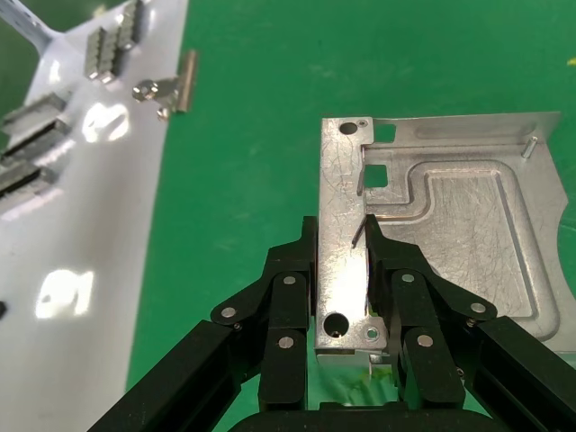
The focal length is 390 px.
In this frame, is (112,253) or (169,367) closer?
(169,367)

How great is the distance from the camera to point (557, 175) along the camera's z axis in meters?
0.183

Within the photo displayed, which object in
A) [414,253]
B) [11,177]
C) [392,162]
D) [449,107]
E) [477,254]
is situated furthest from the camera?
[11,177]

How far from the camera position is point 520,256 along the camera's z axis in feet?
0.547

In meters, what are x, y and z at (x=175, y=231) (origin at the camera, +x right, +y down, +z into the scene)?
(-0.081, 0.012, 0.290)

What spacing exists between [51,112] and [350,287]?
681mm

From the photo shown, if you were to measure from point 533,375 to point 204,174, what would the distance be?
0.845 ft

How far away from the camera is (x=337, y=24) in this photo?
1.012 ft

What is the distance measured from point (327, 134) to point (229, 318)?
10.5 cm

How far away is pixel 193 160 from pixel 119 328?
20.9cm

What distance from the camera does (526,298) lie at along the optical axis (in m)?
0.159

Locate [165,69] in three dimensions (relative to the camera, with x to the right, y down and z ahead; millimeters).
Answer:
(-178, -213, 583)

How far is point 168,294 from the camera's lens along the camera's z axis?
0.269 meters

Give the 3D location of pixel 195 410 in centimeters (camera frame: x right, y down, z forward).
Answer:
(-2.2, 4.6, 9.3)

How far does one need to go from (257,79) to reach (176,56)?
325mm

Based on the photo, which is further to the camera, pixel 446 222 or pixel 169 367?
pixel 446 222

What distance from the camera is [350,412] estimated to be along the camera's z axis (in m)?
0.072

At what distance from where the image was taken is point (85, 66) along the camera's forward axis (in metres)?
0.667

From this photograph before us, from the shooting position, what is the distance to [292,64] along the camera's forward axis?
0.311m

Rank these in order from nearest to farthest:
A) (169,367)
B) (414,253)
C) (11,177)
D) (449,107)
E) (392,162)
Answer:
(169,367)
(414,253)
(392,162)
(449,107)
(11,177)

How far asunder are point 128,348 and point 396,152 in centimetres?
33.0

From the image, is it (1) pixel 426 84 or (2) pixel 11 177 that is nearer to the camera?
(1) pixel 426 84

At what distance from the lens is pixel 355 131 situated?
0.590ft
